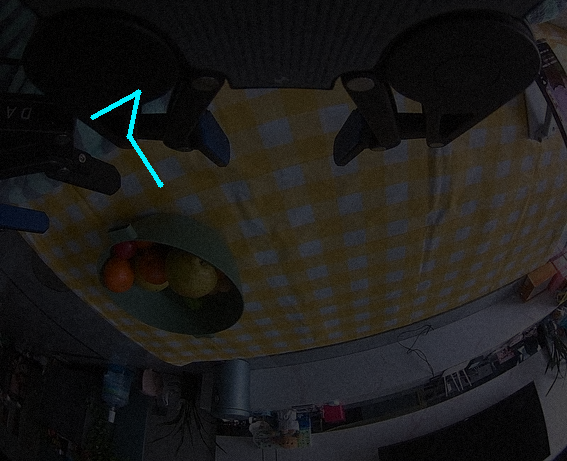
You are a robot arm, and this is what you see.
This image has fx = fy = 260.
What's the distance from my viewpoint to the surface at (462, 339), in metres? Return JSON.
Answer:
{"estimate_m": 1.30}
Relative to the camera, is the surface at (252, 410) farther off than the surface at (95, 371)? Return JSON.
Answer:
{"estimate": false}
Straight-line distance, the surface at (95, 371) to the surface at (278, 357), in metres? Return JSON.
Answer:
{"estimate_m": 2.01}
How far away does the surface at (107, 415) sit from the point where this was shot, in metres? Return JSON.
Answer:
{"estimate_m": 1.49}
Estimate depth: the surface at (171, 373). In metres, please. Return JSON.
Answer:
{"estimate_m": 1.80}
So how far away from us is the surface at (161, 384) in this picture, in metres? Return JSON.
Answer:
{"estimate_m": 1.74}
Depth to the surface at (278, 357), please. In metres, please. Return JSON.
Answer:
{"estimate_m": 1.53}
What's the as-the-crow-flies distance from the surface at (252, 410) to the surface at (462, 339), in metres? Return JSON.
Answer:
{"estimate_m": 1.48}
